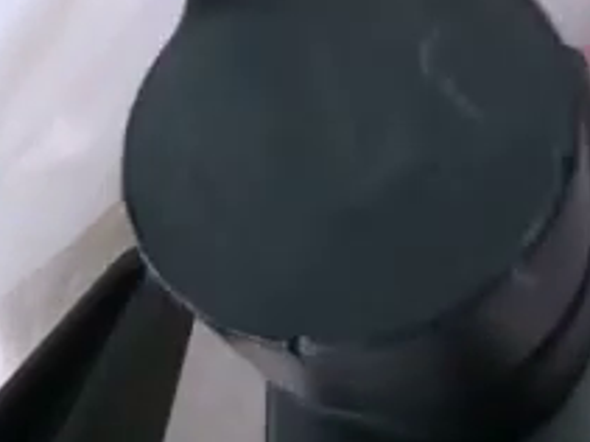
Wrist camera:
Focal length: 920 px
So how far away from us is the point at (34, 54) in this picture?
202 millimeters
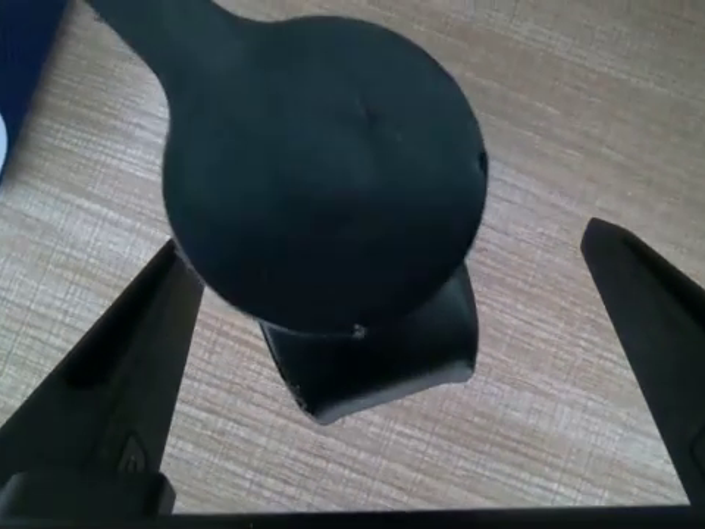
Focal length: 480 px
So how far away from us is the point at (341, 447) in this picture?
178 millimeters
